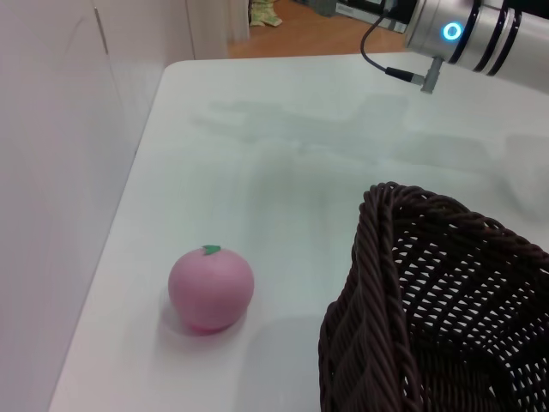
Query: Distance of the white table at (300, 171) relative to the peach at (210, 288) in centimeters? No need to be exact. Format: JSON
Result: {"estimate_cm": 24}
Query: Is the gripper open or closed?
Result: I can't tell, because the gripper's fingers aren't clearly visible.
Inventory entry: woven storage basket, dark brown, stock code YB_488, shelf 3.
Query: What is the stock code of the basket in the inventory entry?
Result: The stock code is YB_488.
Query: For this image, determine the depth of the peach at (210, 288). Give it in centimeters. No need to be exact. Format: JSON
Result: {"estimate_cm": 36}
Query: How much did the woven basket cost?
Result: Can't tell from the photo.
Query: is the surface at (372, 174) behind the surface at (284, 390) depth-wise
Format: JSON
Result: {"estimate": true}
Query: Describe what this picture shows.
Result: A round pink object with a green top sits on a white table near a dark brown woven basket, with part of a robot arm in the upper right.
